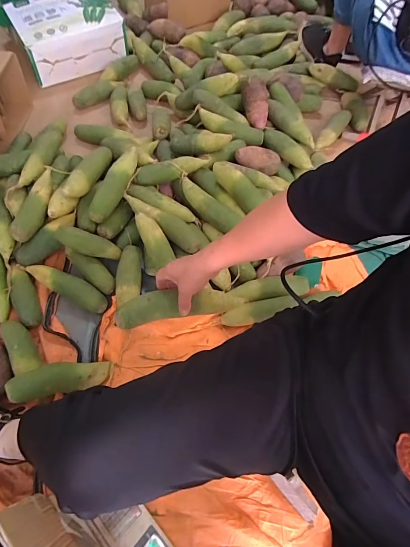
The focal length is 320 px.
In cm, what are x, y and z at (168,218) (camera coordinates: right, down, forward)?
(-9.6, -13.5, 80.1)

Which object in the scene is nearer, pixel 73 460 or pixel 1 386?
pixel 73 460

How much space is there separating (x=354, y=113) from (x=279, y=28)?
1.726 feet

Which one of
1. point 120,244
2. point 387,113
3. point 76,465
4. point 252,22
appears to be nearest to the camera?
point 76,465

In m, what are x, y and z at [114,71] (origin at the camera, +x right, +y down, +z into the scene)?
(-0.339, -0.739, 1.195)

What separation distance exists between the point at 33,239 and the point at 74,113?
27.00 inches

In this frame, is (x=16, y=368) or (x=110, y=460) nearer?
(x=110, y=460)

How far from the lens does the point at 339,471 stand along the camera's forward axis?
0.31 meters

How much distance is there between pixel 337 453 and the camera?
0.31 m

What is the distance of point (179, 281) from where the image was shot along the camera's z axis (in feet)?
1.74

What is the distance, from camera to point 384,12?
0.92 m

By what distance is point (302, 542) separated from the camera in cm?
57.2

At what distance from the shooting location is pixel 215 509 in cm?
57.9

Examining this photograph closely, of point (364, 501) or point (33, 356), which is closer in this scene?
point (364, 501)

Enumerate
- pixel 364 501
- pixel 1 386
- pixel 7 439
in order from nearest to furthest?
pixel 364 501 → pixel 7 439 → pixel 1 386

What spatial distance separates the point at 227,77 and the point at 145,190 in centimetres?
48.8

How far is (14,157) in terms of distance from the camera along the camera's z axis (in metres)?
0.84

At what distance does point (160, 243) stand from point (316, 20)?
1.45 meters

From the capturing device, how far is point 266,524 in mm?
574

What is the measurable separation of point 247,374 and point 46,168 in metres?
0.73

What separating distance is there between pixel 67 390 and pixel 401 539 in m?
0.56

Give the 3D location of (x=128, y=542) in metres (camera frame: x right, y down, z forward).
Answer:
(-0.131, 0.457, 0.505)

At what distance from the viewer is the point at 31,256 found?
29.74 inches
